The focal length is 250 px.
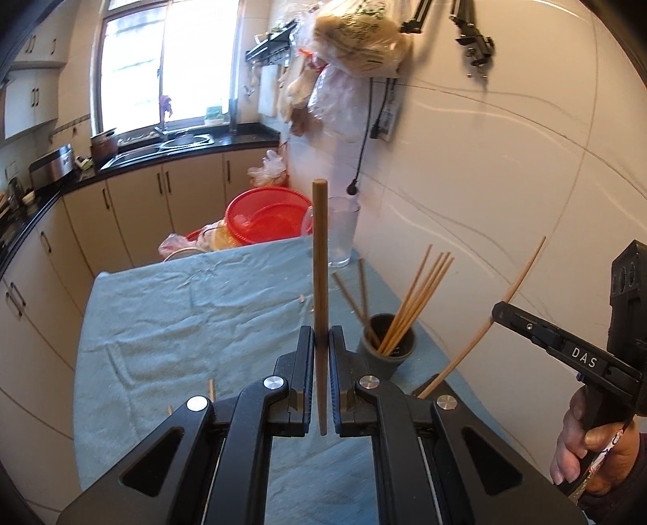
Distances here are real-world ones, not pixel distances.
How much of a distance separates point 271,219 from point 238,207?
156 mm

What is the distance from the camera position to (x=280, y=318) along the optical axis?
1.501ft

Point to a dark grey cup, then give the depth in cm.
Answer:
(385,365), 32.0 cm

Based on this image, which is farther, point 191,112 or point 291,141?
point 191,112

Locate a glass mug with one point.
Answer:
(342, 230)

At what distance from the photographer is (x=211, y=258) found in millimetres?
564

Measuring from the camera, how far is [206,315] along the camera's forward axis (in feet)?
1.428

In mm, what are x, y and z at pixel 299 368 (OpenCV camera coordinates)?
(-8, 35, 82)

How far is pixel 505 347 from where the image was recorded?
1.321ft

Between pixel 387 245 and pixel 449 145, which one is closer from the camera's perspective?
pixel 449 145

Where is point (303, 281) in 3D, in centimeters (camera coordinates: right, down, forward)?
(-3.8, 2.7, 54.3)

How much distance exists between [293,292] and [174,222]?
4.041 feet

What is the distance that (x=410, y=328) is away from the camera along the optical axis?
1.148ft

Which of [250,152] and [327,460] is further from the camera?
[250,152]

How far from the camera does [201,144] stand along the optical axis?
120.4cm

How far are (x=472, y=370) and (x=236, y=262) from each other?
2.085 ft

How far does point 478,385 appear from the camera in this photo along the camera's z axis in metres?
0.474

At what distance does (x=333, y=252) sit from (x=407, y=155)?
0.313 meters

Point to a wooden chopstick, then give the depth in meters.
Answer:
(320, 259), 0.100 meters

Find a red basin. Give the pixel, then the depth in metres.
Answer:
[267, 220], 1.004 metres

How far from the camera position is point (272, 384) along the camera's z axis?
0.073m

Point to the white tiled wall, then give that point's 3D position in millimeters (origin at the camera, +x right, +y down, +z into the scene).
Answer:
[506, 182], at (342, -161, 344)
